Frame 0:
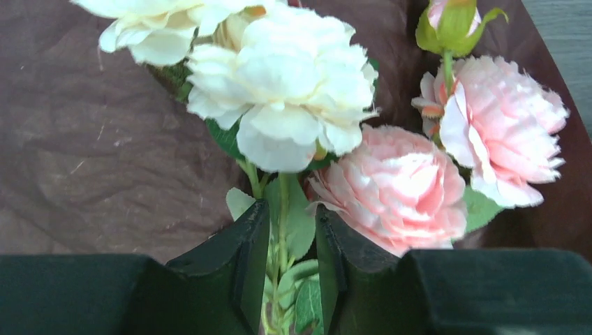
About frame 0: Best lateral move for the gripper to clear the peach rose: left.
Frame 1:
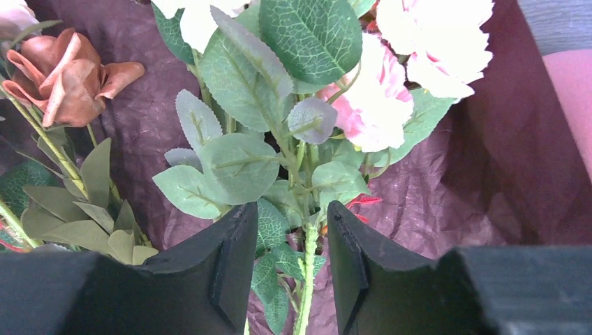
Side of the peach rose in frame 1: left.
